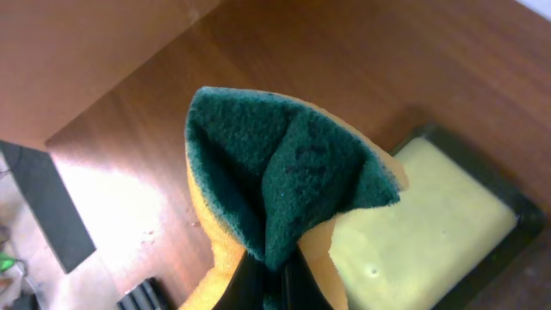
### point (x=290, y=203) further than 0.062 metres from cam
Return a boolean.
true

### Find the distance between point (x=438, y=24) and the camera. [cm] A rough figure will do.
48 centimetres

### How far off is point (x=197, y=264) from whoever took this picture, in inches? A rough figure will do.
17 inches

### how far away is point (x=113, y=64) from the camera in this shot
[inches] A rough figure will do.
20 inches

